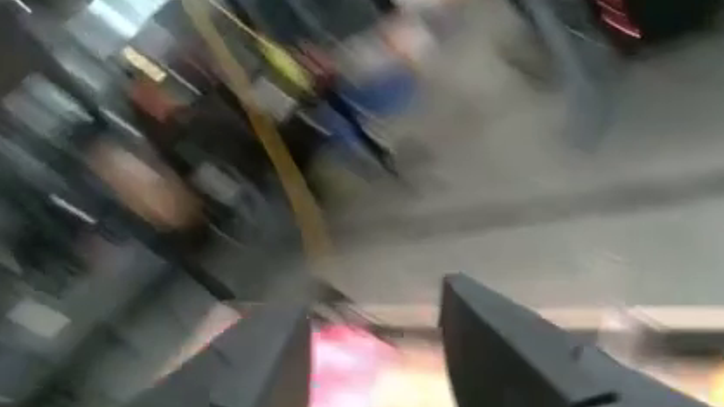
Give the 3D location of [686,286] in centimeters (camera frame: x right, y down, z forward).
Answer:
(88.5, 22.7, 157.8)

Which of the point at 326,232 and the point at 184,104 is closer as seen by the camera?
the point at 184,104

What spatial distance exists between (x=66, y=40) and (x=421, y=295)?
2.52 meters

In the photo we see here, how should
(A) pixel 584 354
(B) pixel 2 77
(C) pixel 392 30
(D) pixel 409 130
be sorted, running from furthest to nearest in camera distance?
(C) pixel 392 30, (D) pixel 409 130, (B) pixel 2 77, (A) pixel 584 354

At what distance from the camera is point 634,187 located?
2046 mm

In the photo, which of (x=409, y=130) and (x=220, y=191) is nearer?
(x=220, y=191)

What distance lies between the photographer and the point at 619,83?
8.938ft

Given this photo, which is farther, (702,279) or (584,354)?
(702,279)

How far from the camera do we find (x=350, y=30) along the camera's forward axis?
14.509 feet

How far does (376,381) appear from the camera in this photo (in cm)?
57.7

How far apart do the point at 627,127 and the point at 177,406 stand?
2.60 metres

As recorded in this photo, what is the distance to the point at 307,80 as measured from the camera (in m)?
3.25

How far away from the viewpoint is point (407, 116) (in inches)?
158.16

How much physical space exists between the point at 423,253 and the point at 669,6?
64.81 inches

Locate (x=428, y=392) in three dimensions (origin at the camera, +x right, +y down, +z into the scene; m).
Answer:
(0.061, 0.175, 0.524)

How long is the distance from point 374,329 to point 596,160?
6.400ft

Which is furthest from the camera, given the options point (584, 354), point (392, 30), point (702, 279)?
point (392, 30)

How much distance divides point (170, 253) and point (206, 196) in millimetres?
334

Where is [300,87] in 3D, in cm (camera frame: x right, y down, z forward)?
(-36.0, -67.1, 323.6)

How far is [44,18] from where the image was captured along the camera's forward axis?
3125 millimetres

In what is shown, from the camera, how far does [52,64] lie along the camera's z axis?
10.177ft

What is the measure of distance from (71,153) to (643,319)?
305.2 cm

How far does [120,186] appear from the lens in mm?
2336
